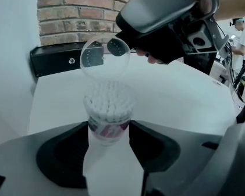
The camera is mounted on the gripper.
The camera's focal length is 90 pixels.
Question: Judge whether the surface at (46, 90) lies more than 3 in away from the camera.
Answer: Yes.

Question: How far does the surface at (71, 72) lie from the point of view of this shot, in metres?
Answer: Approximately 0.241 m.

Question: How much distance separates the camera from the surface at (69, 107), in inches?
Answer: 6.0 in.

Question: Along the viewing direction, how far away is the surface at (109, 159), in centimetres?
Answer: The surface at (109, 159) sits about 10.9 cm away.

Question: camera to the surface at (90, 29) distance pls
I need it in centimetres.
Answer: Looks like 30.3 cm.

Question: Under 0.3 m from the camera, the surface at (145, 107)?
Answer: Yes.

